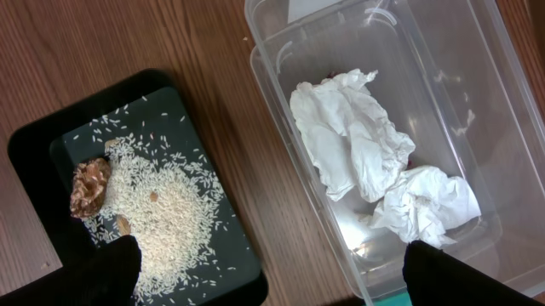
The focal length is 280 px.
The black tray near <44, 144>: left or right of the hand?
left
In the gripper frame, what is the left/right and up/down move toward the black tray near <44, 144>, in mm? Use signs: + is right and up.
-260, -55
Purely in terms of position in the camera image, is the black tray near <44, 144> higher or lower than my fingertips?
higher
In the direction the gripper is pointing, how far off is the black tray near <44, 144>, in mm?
211
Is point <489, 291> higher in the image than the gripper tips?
no
